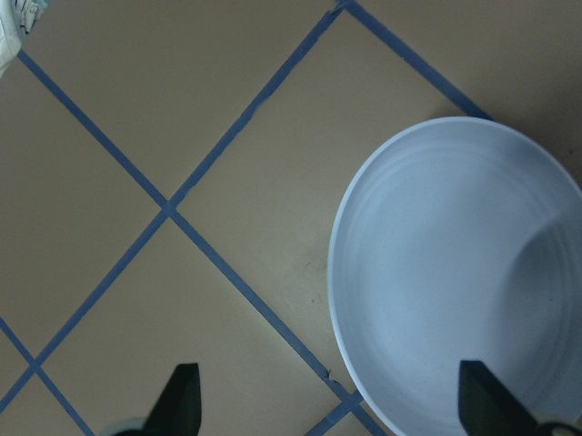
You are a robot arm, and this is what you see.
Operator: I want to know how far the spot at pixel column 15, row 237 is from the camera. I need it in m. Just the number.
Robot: 0.443
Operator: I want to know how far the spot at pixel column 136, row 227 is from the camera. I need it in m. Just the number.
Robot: 0.403
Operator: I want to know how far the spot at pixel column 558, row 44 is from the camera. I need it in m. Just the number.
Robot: 0.300
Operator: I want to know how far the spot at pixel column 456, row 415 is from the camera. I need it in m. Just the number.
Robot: 0.250
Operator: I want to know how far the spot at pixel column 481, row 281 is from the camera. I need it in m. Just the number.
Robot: 0.284
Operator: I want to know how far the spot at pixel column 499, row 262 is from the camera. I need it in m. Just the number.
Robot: 0.283
